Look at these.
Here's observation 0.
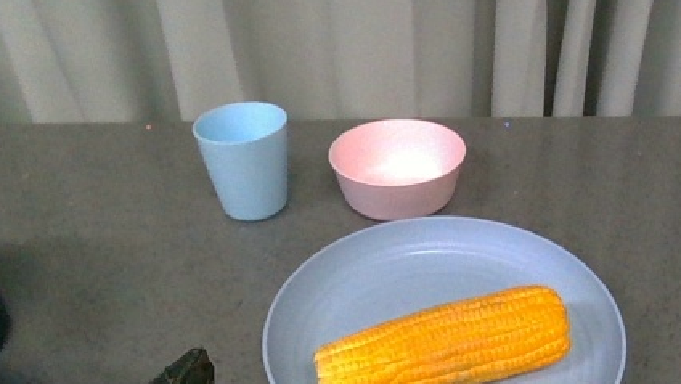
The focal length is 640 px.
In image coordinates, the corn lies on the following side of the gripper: right.
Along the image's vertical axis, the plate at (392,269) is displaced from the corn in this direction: up.
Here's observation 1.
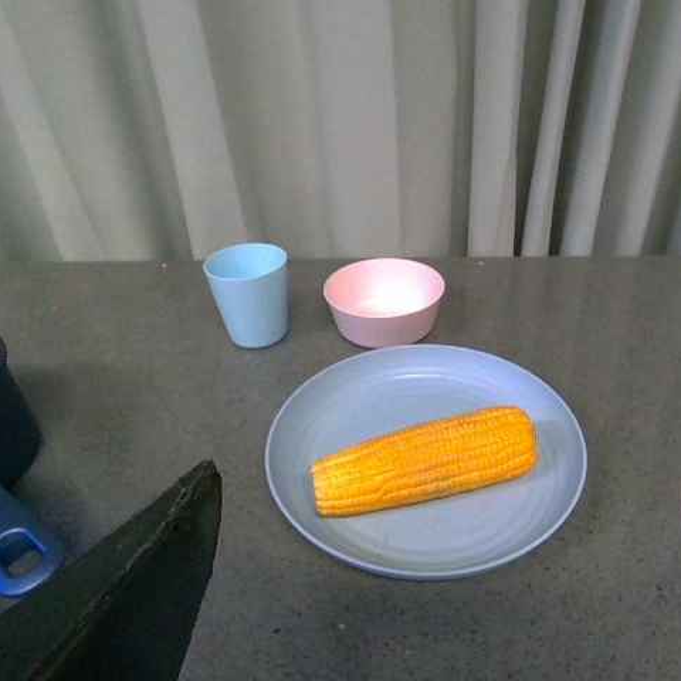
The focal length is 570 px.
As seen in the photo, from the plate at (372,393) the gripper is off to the right.
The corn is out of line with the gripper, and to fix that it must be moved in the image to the left.
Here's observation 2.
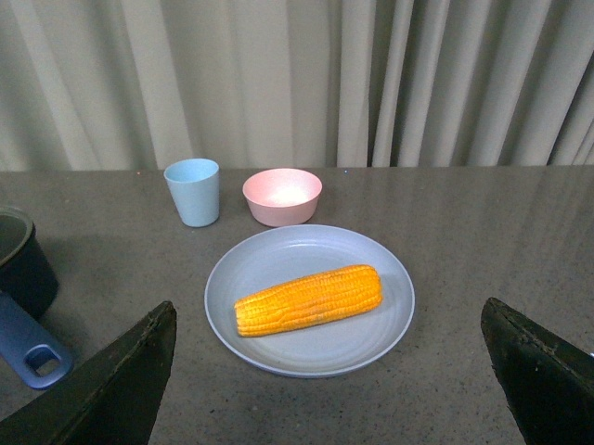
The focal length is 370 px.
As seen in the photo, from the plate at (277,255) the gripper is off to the right.
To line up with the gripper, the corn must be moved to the left in this image.
